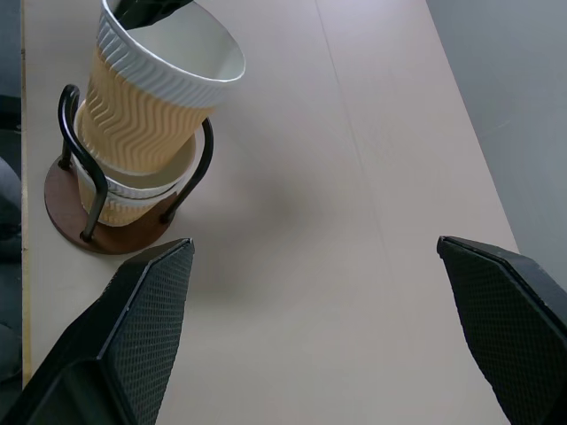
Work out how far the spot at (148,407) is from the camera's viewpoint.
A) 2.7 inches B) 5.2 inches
A
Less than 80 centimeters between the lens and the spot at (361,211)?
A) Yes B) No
A
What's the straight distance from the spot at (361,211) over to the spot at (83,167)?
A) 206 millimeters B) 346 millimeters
B
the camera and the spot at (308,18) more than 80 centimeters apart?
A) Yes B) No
B
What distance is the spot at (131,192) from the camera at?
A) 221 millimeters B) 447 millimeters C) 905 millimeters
A
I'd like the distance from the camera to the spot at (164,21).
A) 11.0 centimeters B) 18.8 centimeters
B
